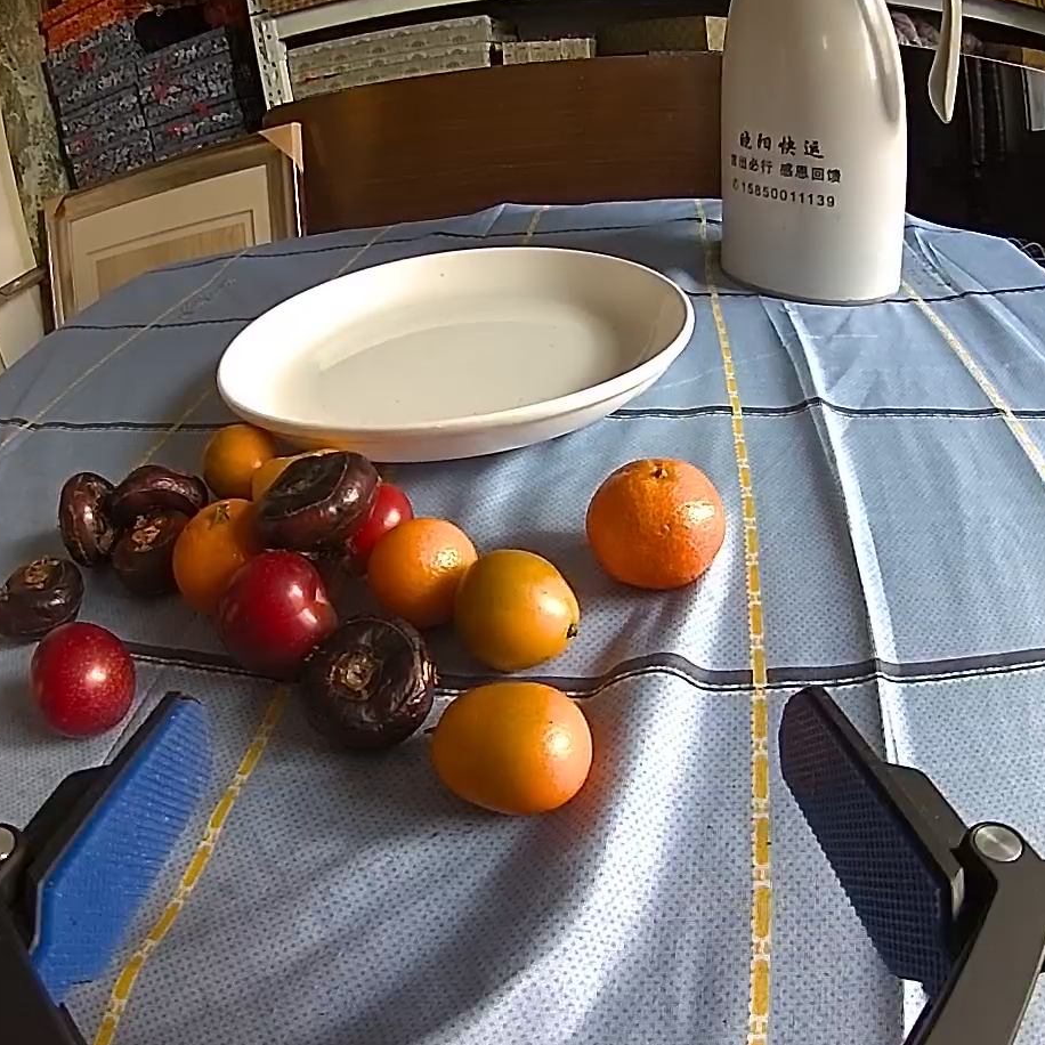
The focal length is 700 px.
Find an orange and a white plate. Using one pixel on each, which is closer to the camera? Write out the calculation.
Orange: at (509, 747), depth ≈ 16.4 cm
White plate: at (503, 346), depth ≈ 40.4 cm
Compare the depths: 16.4 < 40.4
Answer: orange
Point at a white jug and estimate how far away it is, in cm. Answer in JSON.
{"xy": [813, 94], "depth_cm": 36.1}
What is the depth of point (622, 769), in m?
0.179
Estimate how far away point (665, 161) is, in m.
1.113
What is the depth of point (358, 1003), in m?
0.133
